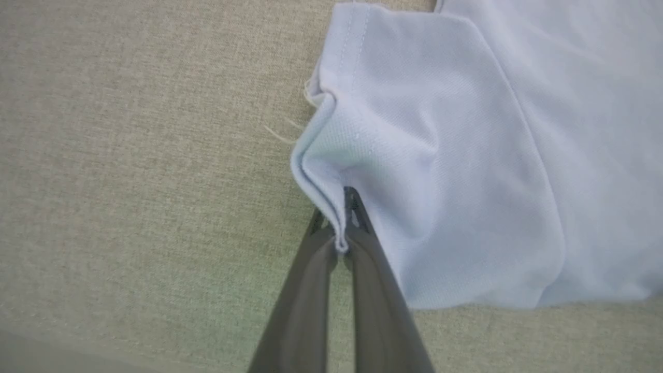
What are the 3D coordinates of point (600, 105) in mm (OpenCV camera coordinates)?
(145, -38, 129)

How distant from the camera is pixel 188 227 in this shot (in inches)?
4.50

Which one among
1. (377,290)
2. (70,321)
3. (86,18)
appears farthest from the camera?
(86,18)

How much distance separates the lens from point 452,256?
0.115 metres

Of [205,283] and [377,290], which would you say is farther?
[205,283]

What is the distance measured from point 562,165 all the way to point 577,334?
3.23 inches

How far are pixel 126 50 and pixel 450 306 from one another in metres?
0.205

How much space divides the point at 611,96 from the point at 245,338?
0.738 ft

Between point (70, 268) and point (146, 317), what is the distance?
0.144ft

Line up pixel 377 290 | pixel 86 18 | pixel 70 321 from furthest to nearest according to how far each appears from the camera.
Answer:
pixel 86 18 > pixel 70 321 > pixel 377 290

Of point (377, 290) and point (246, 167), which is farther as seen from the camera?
point (246, 167)

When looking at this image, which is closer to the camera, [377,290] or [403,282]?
[377,290]

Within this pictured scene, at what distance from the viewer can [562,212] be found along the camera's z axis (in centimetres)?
11.8

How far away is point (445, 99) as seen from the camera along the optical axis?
0.125 m

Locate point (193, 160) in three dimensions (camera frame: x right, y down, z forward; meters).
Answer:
(-0.065, -0.008, 0.118)

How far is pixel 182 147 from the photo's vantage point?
118 mm

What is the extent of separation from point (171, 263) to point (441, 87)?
15.3 centimetres

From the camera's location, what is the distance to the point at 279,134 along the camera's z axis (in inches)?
4.76

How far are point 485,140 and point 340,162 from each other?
0.249 feet

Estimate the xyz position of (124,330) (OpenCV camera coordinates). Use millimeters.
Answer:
(-94, 71, 109)

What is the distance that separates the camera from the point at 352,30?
0.125 meters

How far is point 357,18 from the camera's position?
0.125 metres

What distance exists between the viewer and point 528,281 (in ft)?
0.374
